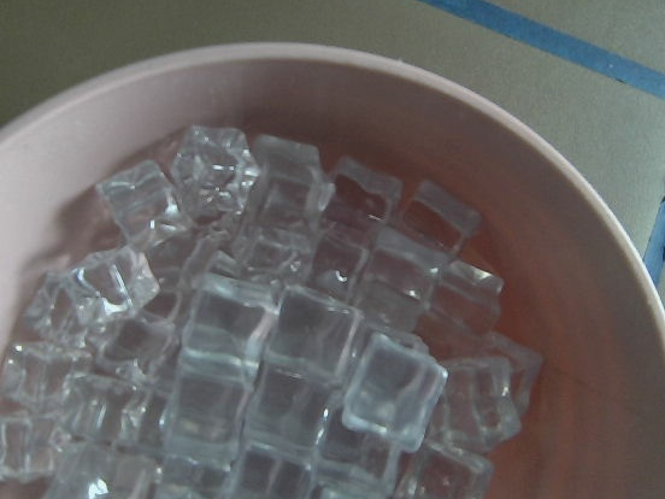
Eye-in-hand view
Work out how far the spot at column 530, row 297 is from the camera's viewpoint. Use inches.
Depth: 7.0in.

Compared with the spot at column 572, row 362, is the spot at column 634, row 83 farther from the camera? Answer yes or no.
Yes.

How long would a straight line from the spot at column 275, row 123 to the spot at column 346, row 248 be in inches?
1.7in or so.

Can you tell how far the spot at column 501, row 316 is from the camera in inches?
I'd estimate 7.4in.

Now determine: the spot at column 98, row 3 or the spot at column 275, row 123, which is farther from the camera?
Farther: the spot at column 98, row 3

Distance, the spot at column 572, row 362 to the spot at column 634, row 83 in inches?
5.4in or so.

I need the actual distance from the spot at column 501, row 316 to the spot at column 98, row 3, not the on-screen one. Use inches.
It comes to 7.4in.

